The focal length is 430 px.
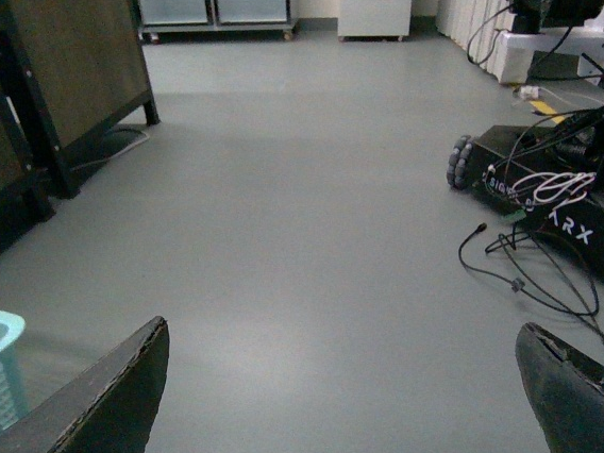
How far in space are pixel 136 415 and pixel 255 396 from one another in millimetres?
621

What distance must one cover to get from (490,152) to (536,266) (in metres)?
0.31

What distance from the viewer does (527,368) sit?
94 millimetres

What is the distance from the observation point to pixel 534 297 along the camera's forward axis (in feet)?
2.68

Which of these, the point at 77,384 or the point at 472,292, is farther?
the point at 472,292

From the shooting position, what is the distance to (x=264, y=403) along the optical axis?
646 mm

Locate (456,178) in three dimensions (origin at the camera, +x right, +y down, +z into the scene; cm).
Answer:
(42.4, -13.2, 115.6)

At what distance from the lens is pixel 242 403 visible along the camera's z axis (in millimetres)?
647

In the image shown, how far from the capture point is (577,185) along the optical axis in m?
0.84

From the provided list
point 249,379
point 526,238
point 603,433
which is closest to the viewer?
point 603,433

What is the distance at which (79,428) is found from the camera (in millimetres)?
66

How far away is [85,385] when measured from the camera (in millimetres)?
74

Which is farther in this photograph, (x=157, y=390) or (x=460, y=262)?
(x=460, y=262)

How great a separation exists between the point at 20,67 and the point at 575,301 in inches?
52.74

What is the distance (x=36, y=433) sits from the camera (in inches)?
2.52

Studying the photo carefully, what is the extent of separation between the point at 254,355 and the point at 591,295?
0.66 m

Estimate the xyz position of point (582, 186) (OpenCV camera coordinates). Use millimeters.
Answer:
(556, -79, 828)

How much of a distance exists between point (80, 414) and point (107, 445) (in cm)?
1.0

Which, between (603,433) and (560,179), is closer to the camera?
(603,433)

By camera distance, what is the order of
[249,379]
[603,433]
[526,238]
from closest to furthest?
[603,433]
[249,379]
[526,238]

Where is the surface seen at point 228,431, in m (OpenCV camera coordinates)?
(-0.108, 0.300, 0.609)

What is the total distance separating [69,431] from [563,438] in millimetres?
91

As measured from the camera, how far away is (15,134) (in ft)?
3.41
